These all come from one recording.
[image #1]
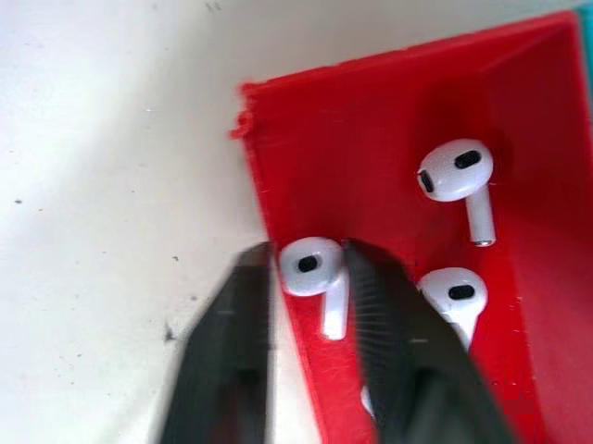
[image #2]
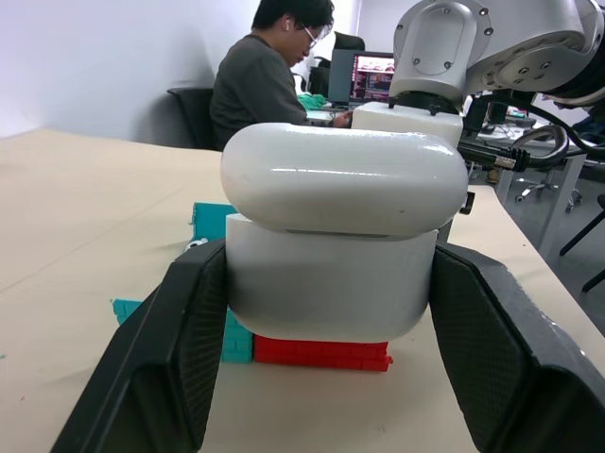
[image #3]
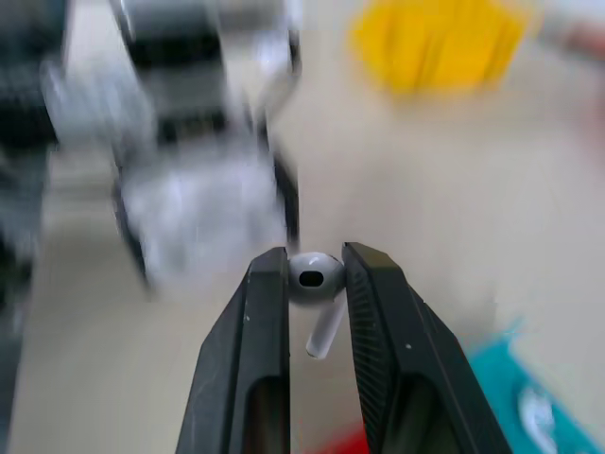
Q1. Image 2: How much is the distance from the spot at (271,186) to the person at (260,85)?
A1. 967 mm

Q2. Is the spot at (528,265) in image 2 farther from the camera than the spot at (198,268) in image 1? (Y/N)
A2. Y

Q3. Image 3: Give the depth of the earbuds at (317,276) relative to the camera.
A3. 97 mm

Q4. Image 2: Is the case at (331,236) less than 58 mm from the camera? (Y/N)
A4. N

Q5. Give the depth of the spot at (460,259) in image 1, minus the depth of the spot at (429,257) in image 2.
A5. 22 mm

